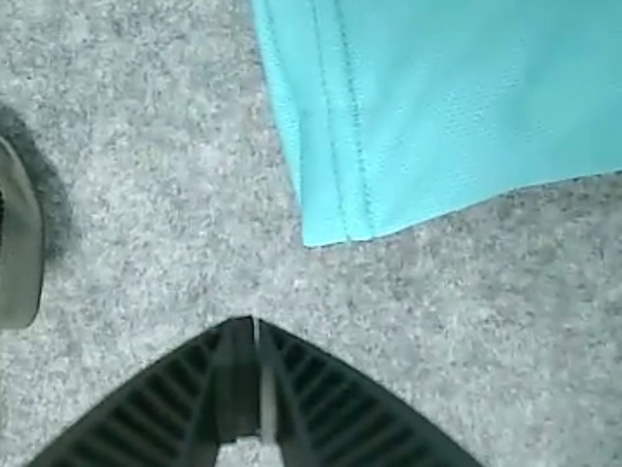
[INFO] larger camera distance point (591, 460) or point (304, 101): point (591, 460)
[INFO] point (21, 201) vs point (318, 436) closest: point (318, 436)
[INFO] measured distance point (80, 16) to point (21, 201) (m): 0.052
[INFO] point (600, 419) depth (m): 0.238
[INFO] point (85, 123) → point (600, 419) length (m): 0.174
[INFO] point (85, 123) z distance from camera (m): 0.214
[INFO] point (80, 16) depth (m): 0.207
